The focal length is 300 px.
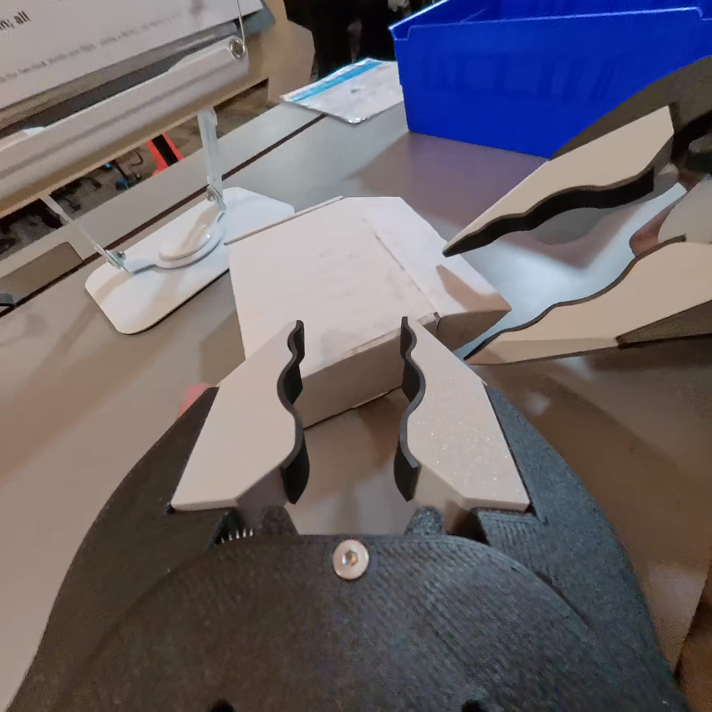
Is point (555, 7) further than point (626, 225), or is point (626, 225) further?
point (555, 7)

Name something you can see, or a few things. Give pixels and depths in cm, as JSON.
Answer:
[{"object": "grey table", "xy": [77, 385], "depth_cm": 25.8}, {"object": "blue bin", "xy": [539, 73], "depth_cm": 26.4}, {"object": "flat packet", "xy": [346, 92], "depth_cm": 55.9}, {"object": "closed white mailer box", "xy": [331, 269], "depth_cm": 19.1}]

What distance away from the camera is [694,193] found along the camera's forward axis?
0.126m

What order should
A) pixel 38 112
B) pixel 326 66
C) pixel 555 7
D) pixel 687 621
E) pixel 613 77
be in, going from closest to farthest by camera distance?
1. pixel 687 621
2. pixel 38 112
3. pixel 613 77
4. pixel 555 7
5. pixel 326 66

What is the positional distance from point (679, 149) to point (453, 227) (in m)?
0.164

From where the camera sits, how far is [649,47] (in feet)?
0.684

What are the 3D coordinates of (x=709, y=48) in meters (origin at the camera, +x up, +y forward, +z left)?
(0.316, 0.307, -0.363)

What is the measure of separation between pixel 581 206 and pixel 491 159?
23.7 centimetres

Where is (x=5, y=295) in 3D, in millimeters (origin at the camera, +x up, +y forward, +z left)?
(69, 338, 397)

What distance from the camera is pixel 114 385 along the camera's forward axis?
9.83 inches

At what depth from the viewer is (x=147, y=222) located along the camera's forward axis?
422 mm

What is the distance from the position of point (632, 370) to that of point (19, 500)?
401 millimetres

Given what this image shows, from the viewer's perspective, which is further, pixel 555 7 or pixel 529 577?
pixel 555 7

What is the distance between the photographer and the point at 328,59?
6.654 feet

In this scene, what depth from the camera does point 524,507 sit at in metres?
0.062

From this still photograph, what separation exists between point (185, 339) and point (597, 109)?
405 mm

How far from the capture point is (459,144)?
36.3cm

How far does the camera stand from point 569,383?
0.174 metres
